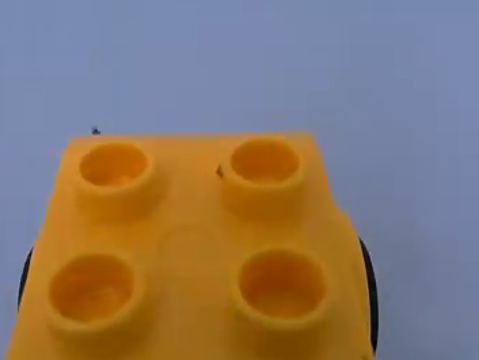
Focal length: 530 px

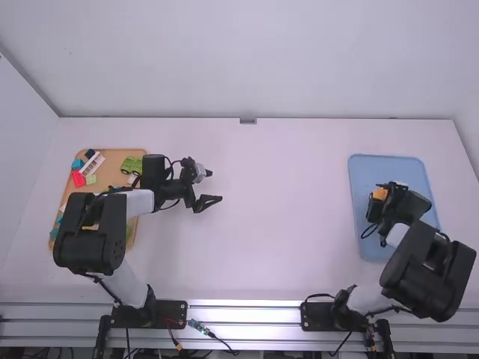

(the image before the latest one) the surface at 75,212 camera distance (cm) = 7
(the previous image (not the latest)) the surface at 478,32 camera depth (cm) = 19
